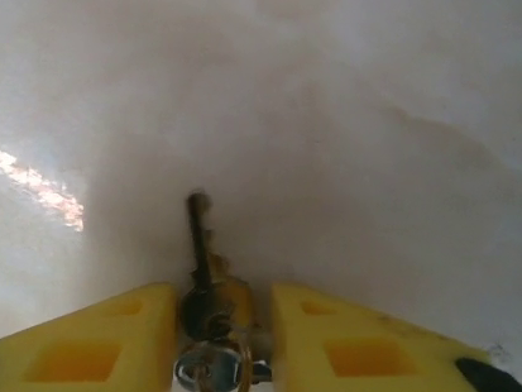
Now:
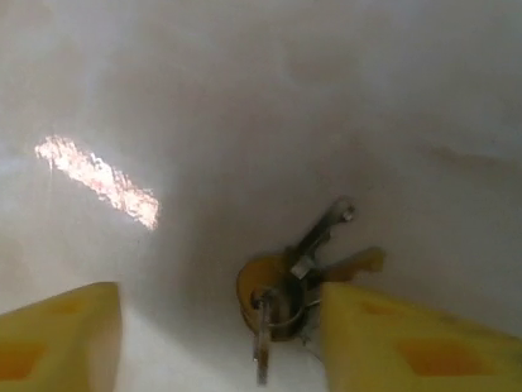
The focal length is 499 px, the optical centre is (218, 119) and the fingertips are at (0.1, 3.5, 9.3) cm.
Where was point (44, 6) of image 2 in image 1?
out of view
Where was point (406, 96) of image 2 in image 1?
[373, 50]
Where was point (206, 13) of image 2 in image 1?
out of view
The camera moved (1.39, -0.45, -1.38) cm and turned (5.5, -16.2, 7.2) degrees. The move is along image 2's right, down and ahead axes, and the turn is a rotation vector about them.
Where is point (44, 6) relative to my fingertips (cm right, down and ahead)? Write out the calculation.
Same point in image 1: out of view, so can't triangulate
Estimated depth ≈ 10.5 cm
Right of the camera = (x − centre x) × depth / focal length = (44 − 218) × 10.5 / 499 = -3.7 cm
Down from the camera = (y − centre y) × depth / focal length = (6 − 119) × 10.5 / 499 = -2.4 cm
From the fingertips = (right, down, depth) − fingertips = (-3.7, -2.4, 10.5) − (0.1, 3.5, 9.3) = (-3.8, -5.9, 1.2) cm
Between the fingers? no
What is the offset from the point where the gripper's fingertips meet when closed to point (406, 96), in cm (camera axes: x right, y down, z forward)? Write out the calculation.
Same point in image 1: (373, 50)
Lens distortion: small
With the camera's turn undone = (373, 50) rotated by (-5.5, 16.2, -7.2) degrees = (536, 61)
Shift in x = 536 − 406 = 130 px
Pixels from centre = 536 − 218 = 318 px
Depth = (focal length × move right − pixels from centre × move ahead) / shift = (499 × 1.39 − 318 × (-1.38)) / 130 = (693.61 − (-438.84)) / 130 = 1132.45 / 130 = 8.7 cm
Right of the camera = (x − centre x) × depth / focal length = (406 − 218) × 8.7 / 499 = 3.3 cm
Down from the camera = (y − centre y) × depth / focal length = (96 − 119) × 8.7 / 499 = -0.4 cm
From the fingertips = (right, down, depth) − fingertips = (3.3, -0.4, 8.7) − (0.1, 3.5, 9.3) = (3.2, -3.9, -0.6) cm
Between the fingers? no
